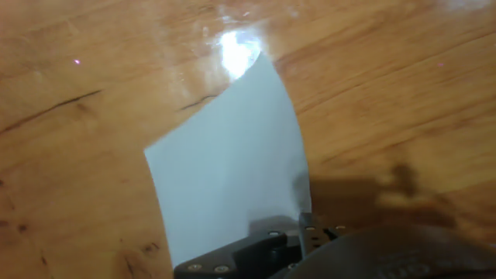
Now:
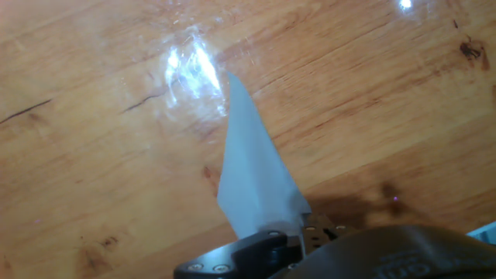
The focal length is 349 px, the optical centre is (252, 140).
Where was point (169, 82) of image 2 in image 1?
[230, 82]
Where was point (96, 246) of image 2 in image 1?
[136, 251]
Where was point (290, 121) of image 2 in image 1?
[363, 136]
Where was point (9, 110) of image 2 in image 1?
[57, 97]
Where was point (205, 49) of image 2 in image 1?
[276, 48]
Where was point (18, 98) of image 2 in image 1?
[67, 85]
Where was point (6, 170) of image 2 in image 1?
[49, 161]
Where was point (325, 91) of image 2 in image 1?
[409, 105]
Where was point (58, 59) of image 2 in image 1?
[113, 45]
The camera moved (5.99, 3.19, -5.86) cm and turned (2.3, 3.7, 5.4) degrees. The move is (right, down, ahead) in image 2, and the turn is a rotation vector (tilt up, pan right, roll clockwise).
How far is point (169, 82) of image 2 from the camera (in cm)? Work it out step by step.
Match in image 1: (230, 82)
Lens distortion: small
Without the rotation = (230, 82) rotated by (-2.3, -3.7, -5.4) degrees = (203, 99)
Parallax in x = 203 − 169 = 34 px
Pixels from centre = 203 − 252 = -49 px
Depth = (focal length × move right − pixels from centre × move ahead) / parallax = (349 × 5.99 − (-49) × (-5.86)) / 34 = (2090.51 − 287.14) / 34 = 1803.37 / 34 = 53.0 cm
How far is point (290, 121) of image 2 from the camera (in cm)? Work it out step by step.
Match in image 1: (363, 136)
Lens distortion: small
Without the rotation = (363, 136) rotated by (-2.3, -3.7, -5.4) degrees = (338, 141)
Parallax in x = 338 − 290 = 48 px
Pixels from centre = 338 − 252 = 86 px
Depth = (focal length × move right − pixels from centre × move ahead) / parallax = (349 × 5.99 − 86 × (-5.86)) / 48 = (2090.51 − (-503.96)) / 48 = 2594.47 / 48 = 54.1 cm
